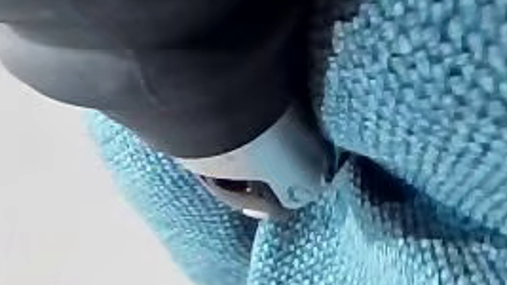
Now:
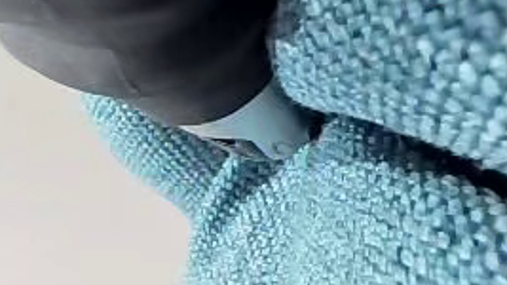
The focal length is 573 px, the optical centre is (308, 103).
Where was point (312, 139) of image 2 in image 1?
on the gripper
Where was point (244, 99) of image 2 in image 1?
on the gripper
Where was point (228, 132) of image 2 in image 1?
on the gripper
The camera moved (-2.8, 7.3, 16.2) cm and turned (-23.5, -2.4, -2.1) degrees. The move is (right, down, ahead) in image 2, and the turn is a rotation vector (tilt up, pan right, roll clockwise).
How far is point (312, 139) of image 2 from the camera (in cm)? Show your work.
Match in image 1: it moves with the camera, so can't triangulate
Depth by eye ≈ 9.2 cm
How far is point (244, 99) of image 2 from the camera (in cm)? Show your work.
Match in image 1: it moves with the camera, so can't triangulate
Depth by eye ≈ 7.8 cm
